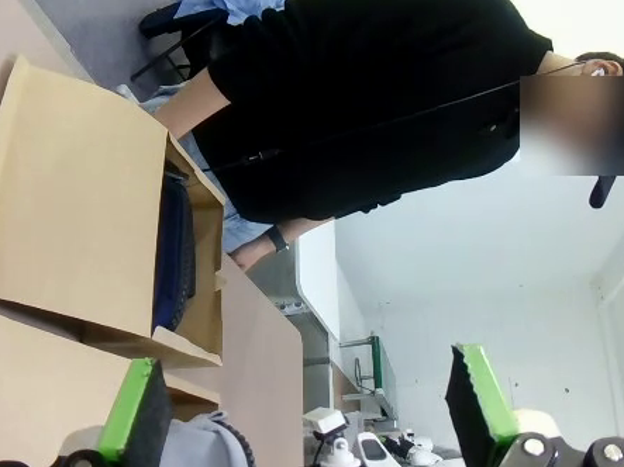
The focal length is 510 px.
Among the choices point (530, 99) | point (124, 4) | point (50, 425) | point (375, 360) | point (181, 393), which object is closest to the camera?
point (50, 425)

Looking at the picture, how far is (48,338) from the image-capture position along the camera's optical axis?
1.116 feet

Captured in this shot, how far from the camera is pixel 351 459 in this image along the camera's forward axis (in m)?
0.469

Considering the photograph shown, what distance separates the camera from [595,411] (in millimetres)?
2974

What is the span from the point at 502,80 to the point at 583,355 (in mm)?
3151

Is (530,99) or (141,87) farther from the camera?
(141,87)

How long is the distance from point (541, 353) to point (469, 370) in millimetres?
3670

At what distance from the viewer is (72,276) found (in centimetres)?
40.6

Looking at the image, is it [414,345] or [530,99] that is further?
[414,345]

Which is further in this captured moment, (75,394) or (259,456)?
(259,456)

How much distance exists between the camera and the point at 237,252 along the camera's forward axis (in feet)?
3.354

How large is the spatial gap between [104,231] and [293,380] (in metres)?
0.870

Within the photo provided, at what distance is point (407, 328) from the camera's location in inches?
148.97

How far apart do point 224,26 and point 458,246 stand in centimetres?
219.9

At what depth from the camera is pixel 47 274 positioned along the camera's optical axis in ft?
1.284

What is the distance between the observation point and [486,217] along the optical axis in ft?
10.512

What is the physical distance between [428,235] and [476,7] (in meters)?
2.759

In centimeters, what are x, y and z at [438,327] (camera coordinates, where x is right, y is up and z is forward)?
(95.1, -70.2, 370.9)

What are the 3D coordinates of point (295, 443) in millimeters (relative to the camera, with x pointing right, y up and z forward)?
(-39, -500, 1144)

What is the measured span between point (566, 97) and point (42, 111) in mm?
724

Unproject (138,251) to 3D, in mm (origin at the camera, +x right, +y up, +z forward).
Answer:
(-167, -17, 474)

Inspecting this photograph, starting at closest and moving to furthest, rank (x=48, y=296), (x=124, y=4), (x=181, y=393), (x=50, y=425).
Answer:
(x=50, y=425), (x=48, y=296), (x=181, y=393), (x=124, y=4)

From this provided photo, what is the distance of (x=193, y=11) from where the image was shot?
80.17 inches
